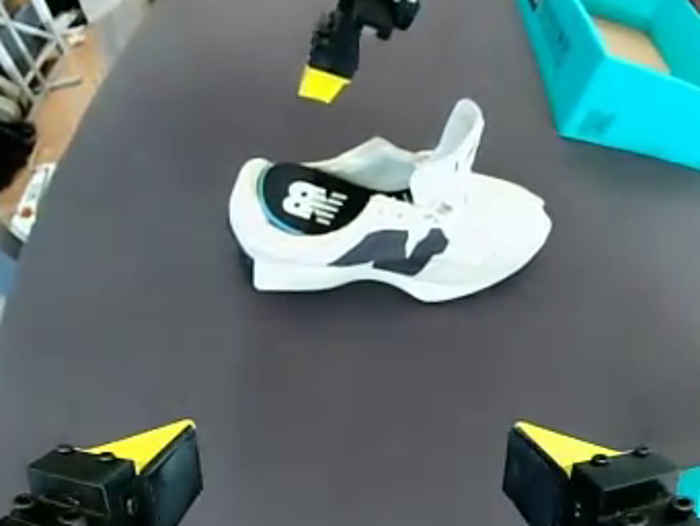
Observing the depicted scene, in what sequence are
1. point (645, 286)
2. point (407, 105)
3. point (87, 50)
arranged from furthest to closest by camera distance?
point (87, 50) → point (407, 105) → point (645, 286)

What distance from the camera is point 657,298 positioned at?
15.57 inches

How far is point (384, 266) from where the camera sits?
36.3cm

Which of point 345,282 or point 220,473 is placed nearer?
point 220,473

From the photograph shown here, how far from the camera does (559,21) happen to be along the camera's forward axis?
46.1cm

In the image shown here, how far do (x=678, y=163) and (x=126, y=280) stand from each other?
28.47 inches

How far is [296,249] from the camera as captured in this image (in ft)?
1.099

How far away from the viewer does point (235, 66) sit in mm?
533

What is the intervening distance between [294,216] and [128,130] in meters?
0.321

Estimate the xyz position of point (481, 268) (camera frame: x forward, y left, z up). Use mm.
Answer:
(368, -115, -4)

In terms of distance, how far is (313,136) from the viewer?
18.79 inches

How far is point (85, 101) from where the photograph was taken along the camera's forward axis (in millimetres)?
1567

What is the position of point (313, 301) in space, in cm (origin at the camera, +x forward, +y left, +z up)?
(39.3, 3.4, -3.5)

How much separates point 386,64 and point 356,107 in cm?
9.6

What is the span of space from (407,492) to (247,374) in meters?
0.171

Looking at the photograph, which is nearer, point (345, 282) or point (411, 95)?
point (345, 282)

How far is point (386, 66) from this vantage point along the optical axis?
0.533 m

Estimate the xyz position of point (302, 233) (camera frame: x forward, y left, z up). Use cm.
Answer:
(32.8, 3.6, 2.3)

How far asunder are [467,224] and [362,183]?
94 millimetres

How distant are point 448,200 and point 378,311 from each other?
125mm

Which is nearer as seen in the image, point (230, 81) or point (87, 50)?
point (230, 81)

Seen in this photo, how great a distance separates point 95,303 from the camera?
0.388 meters

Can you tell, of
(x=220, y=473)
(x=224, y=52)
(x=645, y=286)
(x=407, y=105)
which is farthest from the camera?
(x=224, y=52)
